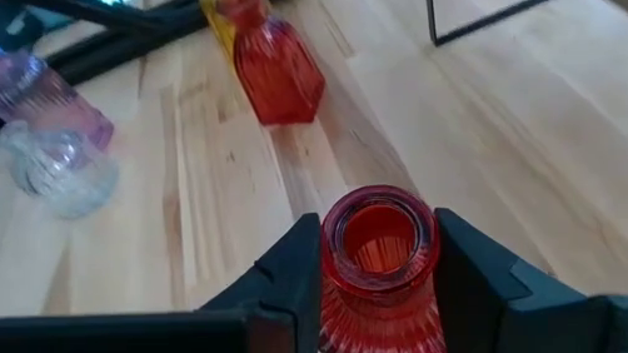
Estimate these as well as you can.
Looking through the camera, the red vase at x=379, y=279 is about 96mm away.
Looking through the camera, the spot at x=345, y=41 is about 397mm away.
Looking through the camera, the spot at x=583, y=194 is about 236mm away.
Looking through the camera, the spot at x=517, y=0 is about 353mm away.
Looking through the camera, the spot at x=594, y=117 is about 263mm away.
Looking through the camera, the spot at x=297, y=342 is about 71mm away.
